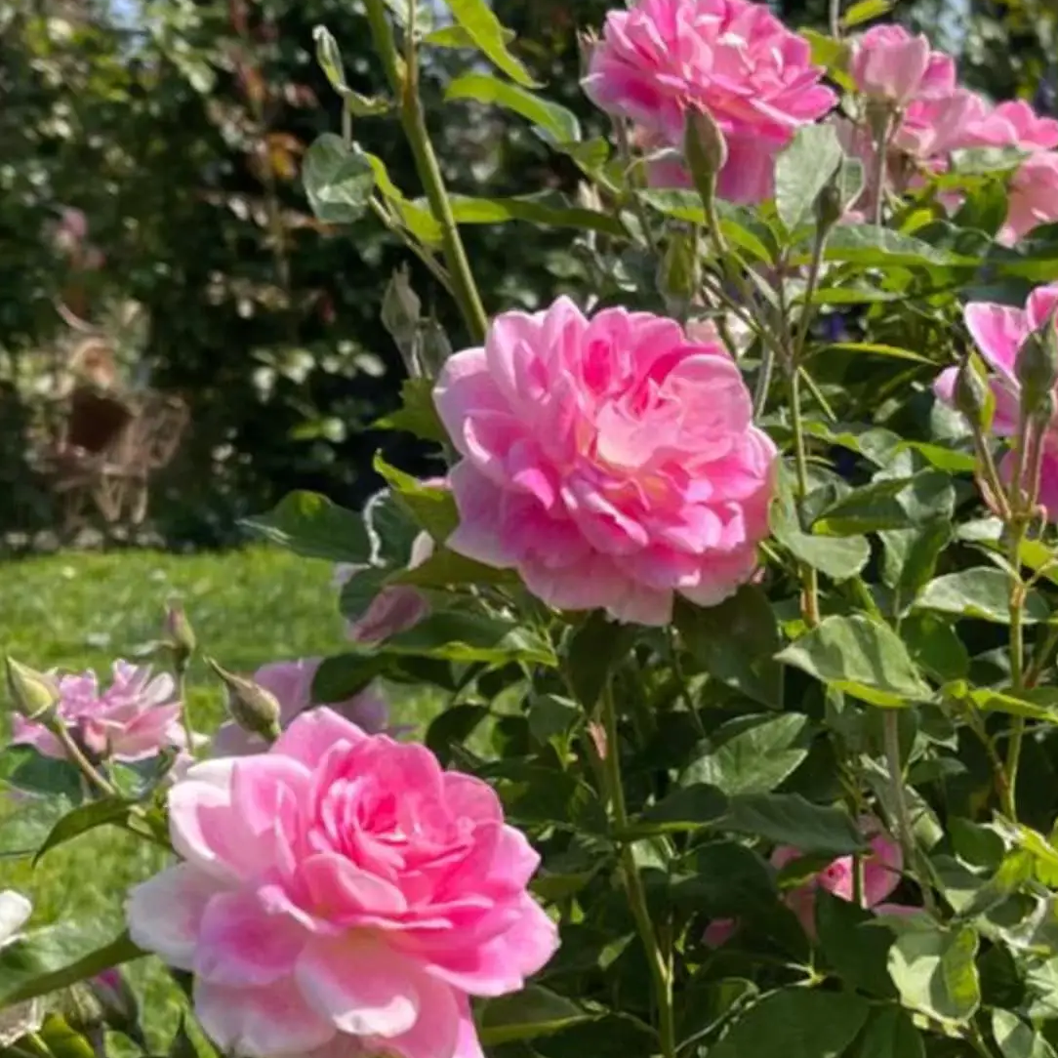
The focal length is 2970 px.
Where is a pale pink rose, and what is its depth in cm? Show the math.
Pixel: (344, 902)
Opposite edges: (180, 849), (543, 960)
Size in the image = √((543 - 180)² + (960 - 849)²) = 380 px
True size ≈ 8.2 cm
Depth = focal length · true size / size in the image = 2970 · 8.2 / 380 = 64.1 cm
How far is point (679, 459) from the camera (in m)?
0.709
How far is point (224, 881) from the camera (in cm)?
64.9
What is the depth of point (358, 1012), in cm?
62.6
